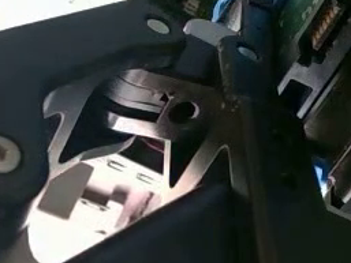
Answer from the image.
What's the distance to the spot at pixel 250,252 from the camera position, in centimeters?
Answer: about 7.1 centimeters
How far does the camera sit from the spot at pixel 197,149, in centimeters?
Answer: about 11.2 centimeters
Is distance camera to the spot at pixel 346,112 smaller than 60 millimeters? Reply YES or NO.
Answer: NO
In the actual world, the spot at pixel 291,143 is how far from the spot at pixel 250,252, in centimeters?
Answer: about 2.4 centimeters
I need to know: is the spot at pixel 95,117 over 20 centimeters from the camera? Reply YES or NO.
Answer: NO
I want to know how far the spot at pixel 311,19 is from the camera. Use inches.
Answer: about 4.9 inches
